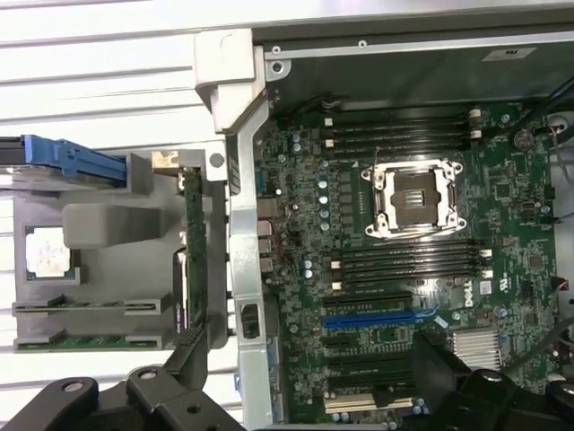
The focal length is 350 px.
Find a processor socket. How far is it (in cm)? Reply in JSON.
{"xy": [415, 197], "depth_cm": 35.1}
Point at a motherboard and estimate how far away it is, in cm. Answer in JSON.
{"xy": [405, 222], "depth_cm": 35.1}
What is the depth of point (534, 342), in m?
0.357
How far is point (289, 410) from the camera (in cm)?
35.5
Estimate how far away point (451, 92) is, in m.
0.318
